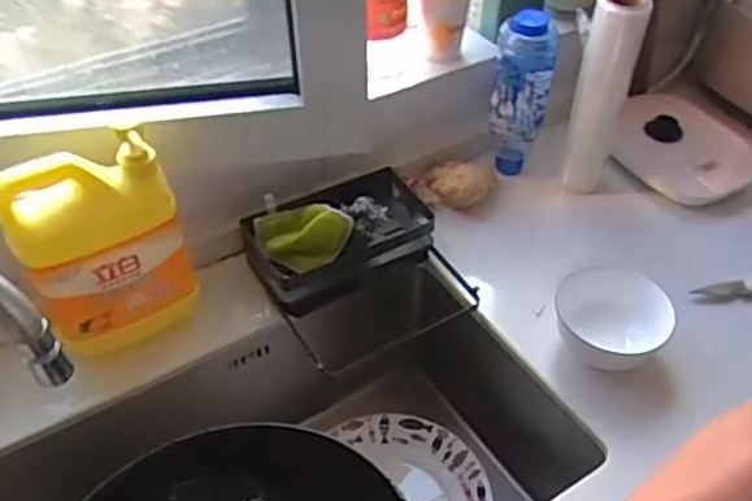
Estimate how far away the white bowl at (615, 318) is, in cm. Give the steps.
Edge pixels: (556, 318), (676, 318)
True size ≈ 13.1 cm
Size in the image = 676 - 556 = 120 px
Focal length ≈ 720 px
Distance = focal length · true size / size in the image = 720 · 13.1 / 120 = 78.6 cm
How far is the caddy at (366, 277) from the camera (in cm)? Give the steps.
Edge pixels: (266, 293), (433, 212)
True size ≈ 21.2 cm
Size in the image = √((433 - 266)² + (293 - 212)²) = 186 px
Distance = focal length · true size / size in the image = 720 · 21.2 / 186 = 82.1 cm
